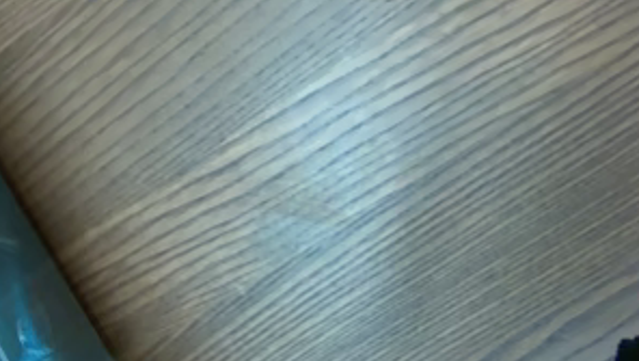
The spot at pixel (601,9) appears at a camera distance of 13.8 in.
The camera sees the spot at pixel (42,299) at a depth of 14.4 in.
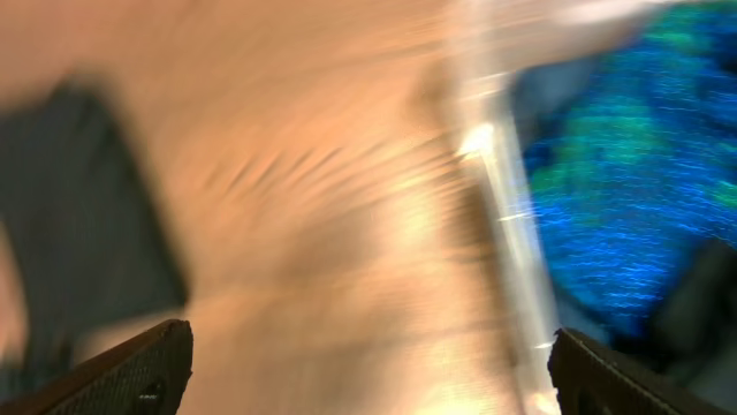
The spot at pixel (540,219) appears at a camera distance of 14.1 in.
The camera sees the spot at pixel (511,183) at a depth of 14.4 in.
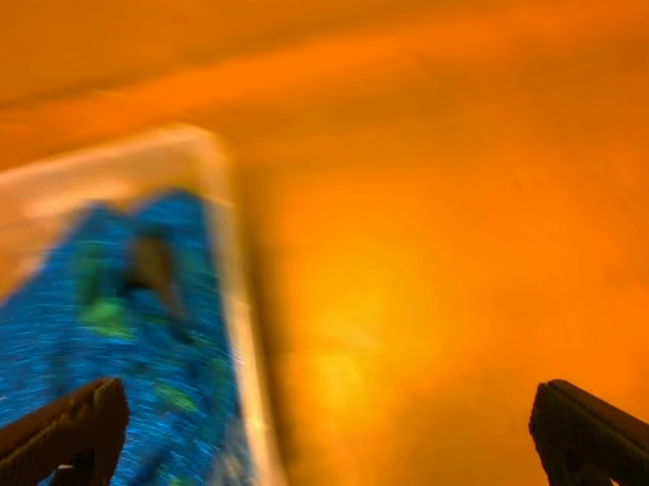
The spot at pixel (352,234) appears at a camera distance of 18.0 in.
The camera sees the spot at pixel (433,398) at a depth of 15.8 in.
